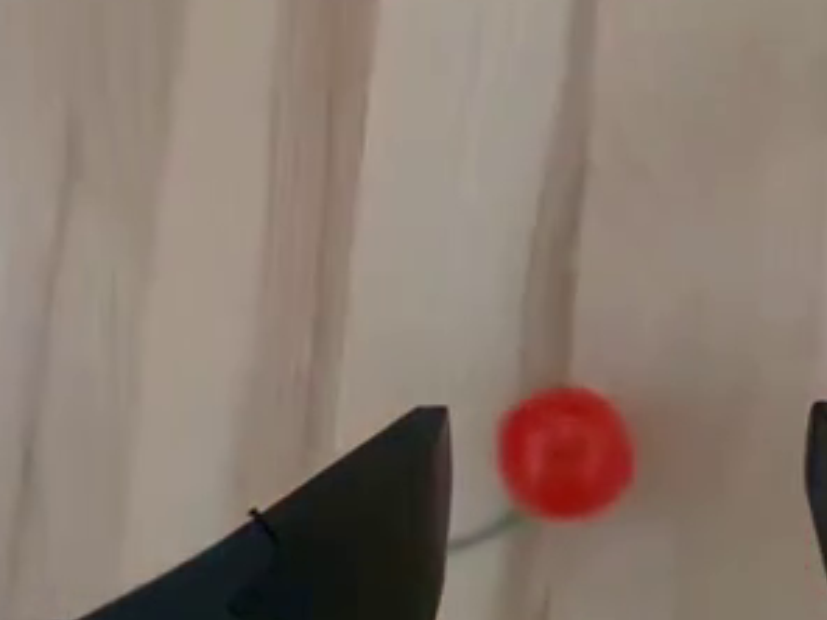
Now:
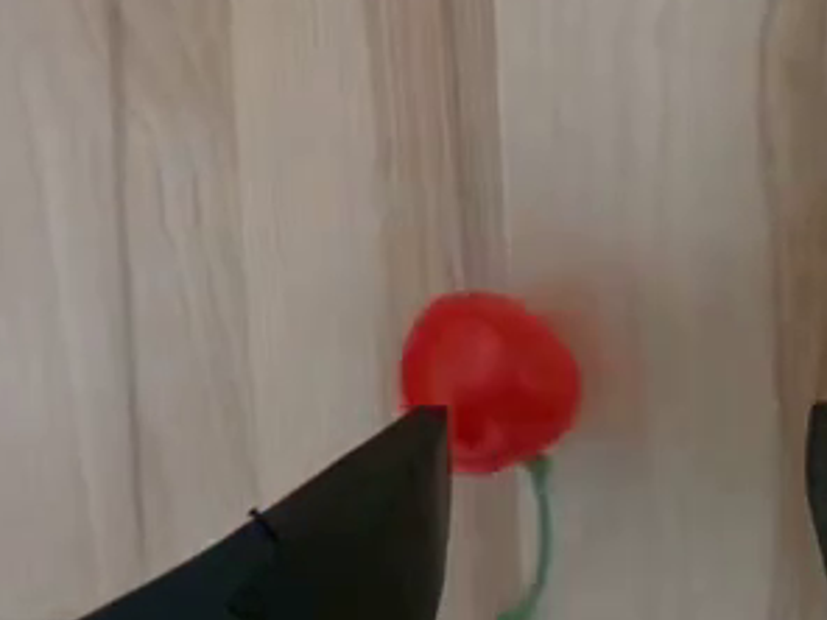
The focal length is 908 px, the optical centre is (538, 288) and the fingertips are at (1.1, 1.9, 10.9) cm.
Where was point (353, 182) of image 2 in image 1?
[239, 298]
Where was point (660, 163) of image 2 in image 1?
[458, 310]
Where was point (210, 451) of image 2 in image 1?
[89, 479]
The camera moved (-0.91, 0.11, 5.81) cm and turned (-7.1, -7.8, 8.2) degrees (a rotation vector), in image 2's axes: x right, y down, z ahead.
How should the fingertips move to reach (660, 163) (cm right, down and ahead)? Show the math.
Same point in image 1: (458, 310)
Lens distortion: small
With the camera's turn undone = (458, 310) rotated by (7.1, 7.8, -8.2) degrees = (577, 200)
Shift in x = 577 - 660 = -83 px
Pixels from centre = 577 - 538 = 39 px
Depth = (focal length · move right - pixels from centre · move ahead) / shift = (908 · (-0.91) - 39 · 5.81) / (-83) = (-826.28 - 226.59) / (-83) = -1052.87 / (-83) = 12.7 cm
Right of the camera = (x - centre x) · depth / focal length = (660 - 538) · 12.7 / 908 = 1.7 cm
Down from the camera = (y - centre y) · depth / focal length = (163 - 288) · 12.7 / 908 = -1.7 cm
From the fingertips = (right, down, depth) - fingertips = (1.7, -1.7, 12.7) - (1.1, 1.9, 10.9) = (0.6, -3.6, 1.8) cm
If I closed now, would that point be between the fingertips? no
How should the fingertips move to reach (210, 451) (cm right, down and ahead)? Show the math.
Same point in image 1: (89, 479)
Lens distortion: small
With the camera's turn undone = (89, 479) rotated by (7.1, 7.8, -8.2) degrees = (262, 406)
Shift in x = 262 - 210 = 52 px
Pixels from centre = 262 - 538 = -276 px
Depth = (focal length · move right - pixels from centre · move ahead) / shift = (908 · (-0.91) - (-276) · 5.81) / 52 = (-826.28 - (-1603.56)) / 52 = 777.28 / 52 = 14.9 cm
Right of the camera = (x - centre x) · depth / focal length = (210 - 538) · 14.9 / 908 = -5.4 cm
Down from the camera = (y - centre y) · depth / focal length = (451 - 288) · 14.9 / 908 = 2.7 cm
From the fingertips = (right, down, depth) - fingertips = (-5.4, 2.7, 14.9) - (1.1, 1.9, 10.9) = (-6.5, 0.8, 4.0) cm
If I closed now, would that point be between the fingertips? no
